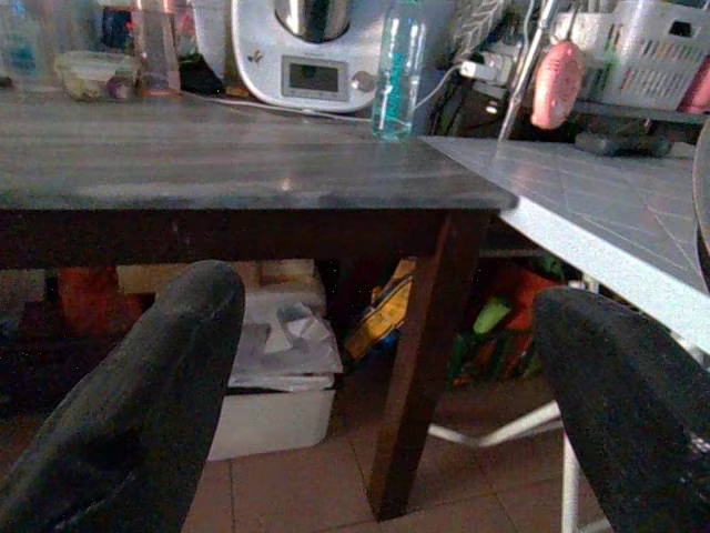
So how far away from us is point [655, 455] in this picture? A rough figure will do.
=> About 6 cm.
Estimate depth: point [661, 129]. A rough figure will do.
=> About 102 cm.
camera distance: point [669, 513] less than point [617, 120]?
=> Yes.
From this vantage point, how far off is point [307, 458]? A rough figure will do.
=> About 97 cm.
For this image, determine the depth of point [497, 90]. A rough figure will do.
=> About 88 cm.
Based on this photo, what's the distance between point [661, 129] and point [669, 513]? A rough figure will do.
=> About 120 cm.
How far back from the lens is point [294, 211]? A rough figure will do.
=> About 47 cm.
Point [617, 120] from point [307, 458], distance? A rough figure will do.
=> About 99 cm.
